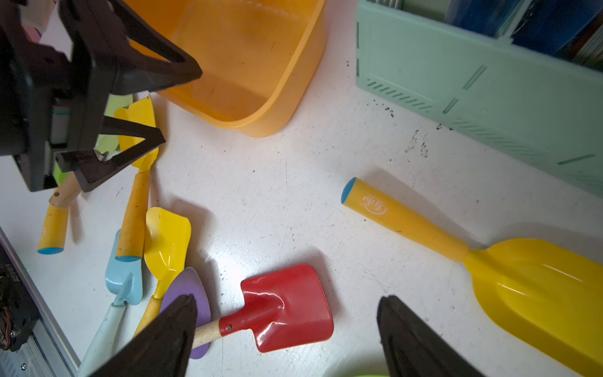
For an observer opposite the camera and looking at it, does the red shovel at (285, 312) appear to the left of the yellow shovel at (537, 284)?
no
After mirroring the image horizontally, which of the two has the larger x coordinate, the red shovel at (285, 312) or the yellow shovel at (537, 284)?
the red shovel
